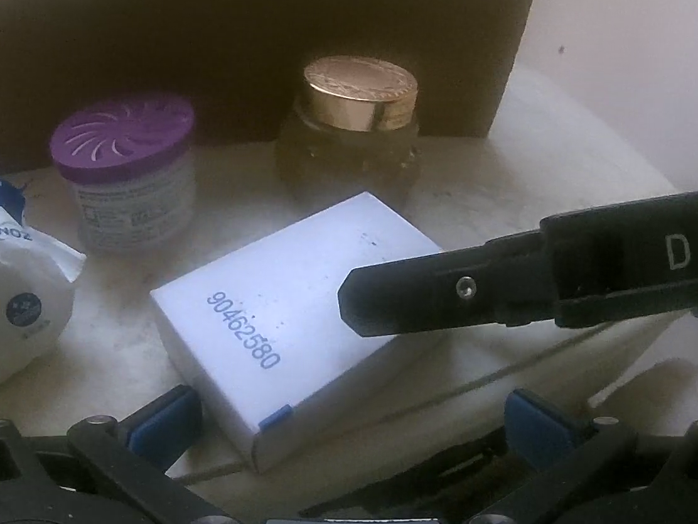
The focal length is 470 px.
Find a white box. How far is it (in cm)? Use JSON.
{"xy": [277, 370], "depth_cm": 12.0}
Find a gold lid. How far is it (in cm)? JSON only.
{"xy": [347, 92], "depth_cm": 18.0}
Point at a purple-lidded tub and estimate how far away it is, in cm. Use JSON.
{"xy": [124, 154], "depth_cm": 15.8}
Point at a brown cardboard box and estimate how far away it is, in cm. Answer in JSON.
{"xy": [214, 12], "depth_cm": 17.7}
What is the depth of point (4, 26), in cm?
14.1
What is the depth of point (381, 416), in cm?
15.2
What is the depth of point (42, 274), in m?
0.13
